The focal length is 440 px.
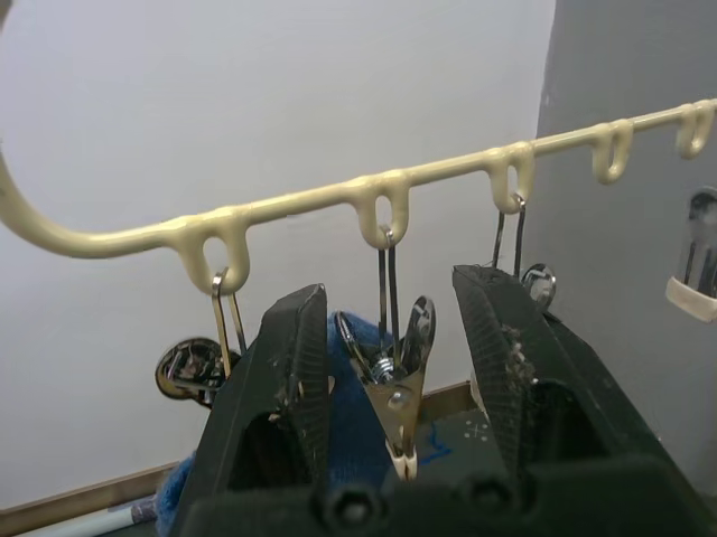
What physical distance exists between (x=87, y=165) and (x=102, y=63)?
124 mm

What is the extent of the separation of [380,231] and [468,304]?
2.16 inches

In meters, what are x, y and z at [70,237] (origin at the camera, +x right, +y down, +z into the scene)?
(-0.073, -0.008, 0.112)

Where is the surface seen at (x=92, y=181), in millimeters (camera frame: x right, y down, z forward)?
(-337, -112, 563)

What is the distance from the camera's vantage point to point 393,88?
639mm

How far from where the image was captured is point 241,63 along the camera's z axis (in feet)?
1.847

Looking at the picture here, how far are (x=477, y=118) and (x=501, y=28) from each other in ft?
0.419

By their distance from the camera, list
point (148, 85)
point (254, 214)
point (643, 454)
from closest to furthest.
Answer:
point (643, 454) → point (254, 214) → point (148, 85)

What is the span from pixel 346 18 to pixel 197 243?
0.550 meters

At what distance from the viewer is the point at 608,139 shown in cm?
17.2

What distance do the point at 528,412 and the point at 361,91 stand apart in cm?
62.4

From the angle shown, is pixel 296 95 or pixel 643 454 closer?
pixel 643 454

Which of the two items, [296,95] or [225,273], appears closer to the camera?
[225,273]

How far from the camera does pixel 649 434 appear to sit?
0.063 m

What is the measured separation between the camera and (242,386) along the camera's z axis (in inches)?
2.81

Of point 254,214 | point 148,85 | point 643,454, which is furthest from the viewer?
point 148,85

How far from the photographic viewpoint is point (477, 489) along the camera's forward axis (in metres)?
0.057

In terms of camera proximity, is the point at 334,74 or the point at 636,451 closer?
the point at 636,451

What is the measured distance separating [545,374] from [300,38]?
60.1 cm

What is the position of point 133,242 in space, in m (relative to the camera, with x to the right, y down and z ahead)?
(-0.057, -0.007, 0.114)

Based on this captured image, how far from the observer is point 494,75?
0.675 meters

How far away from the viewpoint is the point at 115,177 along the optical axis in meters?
0.571

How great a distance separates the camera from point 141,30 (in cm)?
50.2
